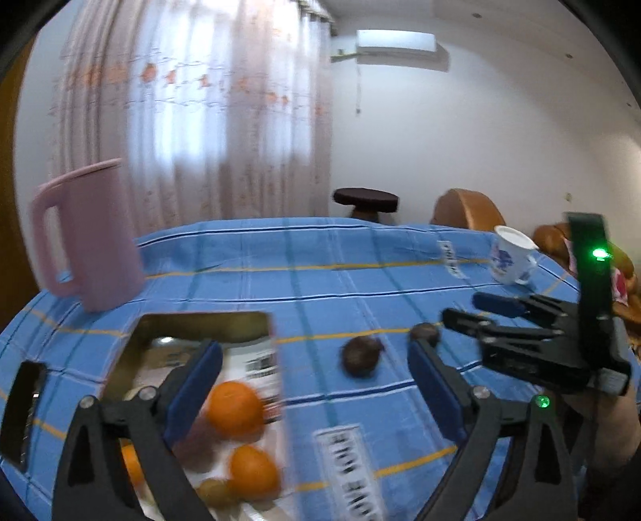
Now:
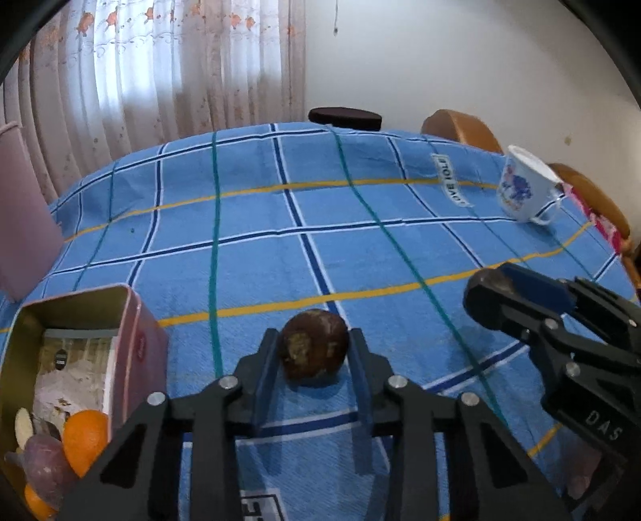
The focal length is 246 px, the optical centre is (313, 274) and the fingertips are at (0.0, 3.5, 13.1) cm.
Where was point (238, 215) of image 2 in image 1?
[309, 283]
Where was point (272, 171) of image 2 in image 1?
[328, 254]
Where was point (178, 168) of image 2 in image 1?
[260, 242]
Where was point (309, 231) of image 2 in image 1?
[358, 296]
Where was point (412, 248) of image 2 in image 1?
[423, 307]
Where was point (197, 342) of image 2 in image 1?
[298, 352]
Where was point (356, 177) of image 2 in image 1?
[386, 261]
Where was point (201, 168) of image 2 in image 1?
[277, 246]
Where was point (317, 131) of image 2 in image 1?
[358, 226]
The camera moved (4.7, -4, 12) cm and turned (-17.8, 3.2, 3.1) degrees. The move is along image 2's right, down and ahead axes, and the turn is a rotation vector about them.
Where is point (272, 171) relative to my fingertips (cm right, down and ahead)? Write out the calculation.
Same point in image 1: (328, 254)
Lens distortion: too large to triangulate
Depth by eye ≈ 26.7 cm
Right of the camera ≈ -4.8 cm
Down from the camera ≈ -12.0 cm
Offset = (right, down, depth) - fingertips = (-4.8, -12.0, 26.7) - (0.0, 3.5, 13.1) = (-4.8, -15.5, 13.6) cm
If I closed now, would that point be between the fingertips? no
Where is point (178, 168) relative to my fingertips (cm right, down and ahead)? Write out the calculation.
Same point in image 1: (260, 242)
Lens distortion: too large to triangulate
Depth by eye ≈ 25.0 cm
Right of the camera ≈ -16.6 cm
Down from the camera ≈ -13.1 cm
Offset = (right, down, depth) - fingertips = (-16.6, -13.1, 25.0) - (0.0, 3.5, 13.1) = (-16.6, -16.6, 11.9) cm
If I closed now, would that point be between the fingertips? no
